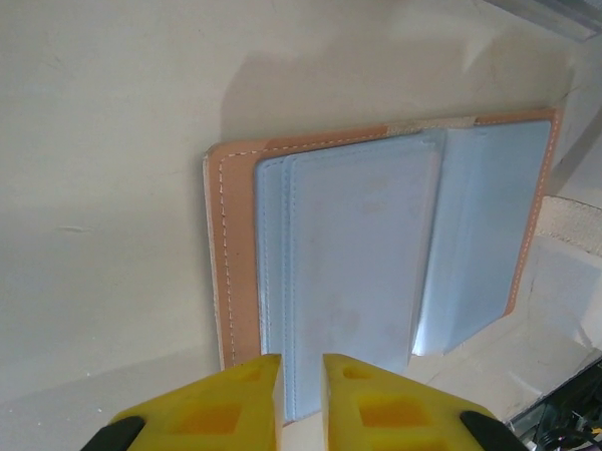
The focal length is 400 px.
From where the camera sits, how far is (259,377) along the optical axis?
0.256 ft

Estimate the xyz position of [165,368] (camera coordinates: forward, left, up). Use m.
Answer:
(0.114, 0.040, -0.042)

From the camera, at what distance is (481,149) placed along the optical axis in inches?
5.74

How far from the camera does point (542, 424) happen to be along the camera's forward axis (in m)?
0.34

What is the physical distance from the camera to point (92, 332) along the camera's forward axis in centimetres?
9.9

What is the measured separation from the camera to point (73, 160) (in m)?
0.08

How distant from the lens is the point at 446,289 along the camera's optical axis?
0.16m

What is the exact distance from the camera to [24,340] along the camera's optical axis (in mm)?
91

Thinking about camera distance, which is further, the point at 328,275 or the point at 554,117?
the point at 554,117

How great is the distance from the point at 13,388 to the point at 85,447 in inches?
2.15

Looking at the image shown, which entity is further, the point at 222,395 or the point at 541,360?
the point at 541,360

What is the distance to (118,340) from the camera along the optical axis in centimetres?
10.4

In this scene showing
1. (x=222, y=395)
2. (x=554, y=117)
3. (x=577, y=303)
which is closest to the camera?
(x=222, y=395)

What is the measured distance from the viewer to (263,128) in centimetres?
10.6

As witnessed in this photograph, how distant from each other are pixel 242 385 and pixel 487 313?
0.15 meters

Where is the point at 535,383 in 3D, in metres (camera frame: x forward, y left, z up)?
(0.295, -0.176, -0.119)

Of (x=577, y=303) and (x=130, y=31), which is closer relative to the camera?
(x=130, y=31)

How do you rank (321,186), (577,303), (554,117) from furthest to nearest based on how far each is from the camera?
(577,303) → (554,117) → (321,186)

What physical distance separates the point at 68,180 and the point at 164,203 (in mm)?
22

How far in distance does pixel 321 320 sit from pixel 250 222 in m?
0.04

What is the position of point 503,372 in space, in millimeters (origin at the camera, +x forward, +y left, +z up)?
(252, -130, -94)

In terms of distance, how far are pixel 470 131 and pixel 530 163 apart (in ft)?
0.15
